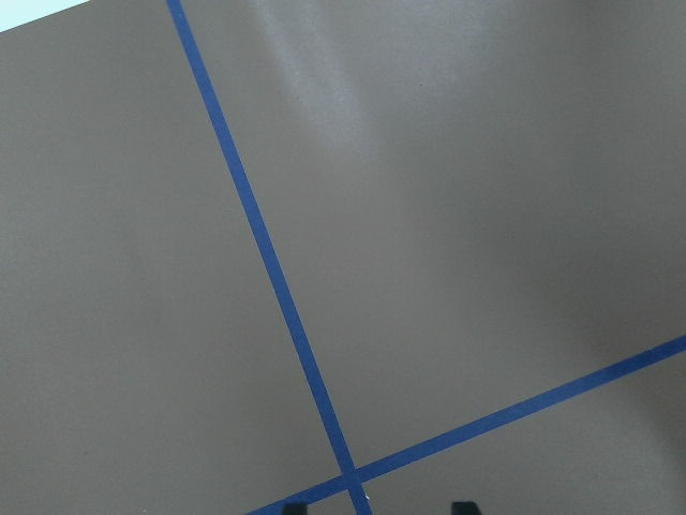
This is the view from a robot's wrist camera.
please estimate depth for point (558, 406)
No need to be exact.
35 cm
What distance is point (50, 486) from the camera at? No need to be exact.
34 cm
Report the depth value at point (227, 216). No need to be exact.
36 cm
If I'm looking through this camera, how far away is point (558, 104)? No need to be exact.
38 cm
How far does point (675, 29) lie from the point of view of this shot? No need to be exact.
38 cm
